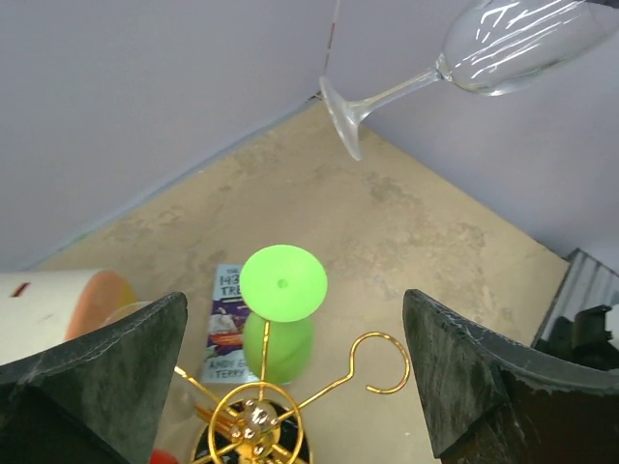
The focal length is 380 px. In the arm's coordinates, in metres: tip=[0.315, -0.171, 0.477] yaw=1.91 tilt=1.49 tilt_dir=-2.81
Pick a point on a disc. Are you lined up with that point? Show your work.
Disc: pixel (282, 280)
Spot straight below the gripper: (257, 459)
Error right in the image ≈ 0.005 m
Error up in the image ≈ 0.099 m
Image right, in the arm's axes = (cos(yaw), sin(yaw)) = (cos(1.91), sin(1.91)) = (-0.333, 0.943)
Image up, in the arm's axes = (-sin(yaw), cos(yaw)) = (-0.943, -0.333)
Move = error right × image right + error up × image up = 0.005 × (-0.333, 0.943) + 0.099 × (-0.943, -0.333) = (-0.095, -0.028) m
Goal = tip + move = (0.315, -0.171) + (-0.095, -0.028) = (0.220, -0.199) m
Length of the move = √((-0.095)² + (-0.028)²) = 0.099 m
Lined up (within 0.02 m)? 0.099 ≥ 0.02, so no
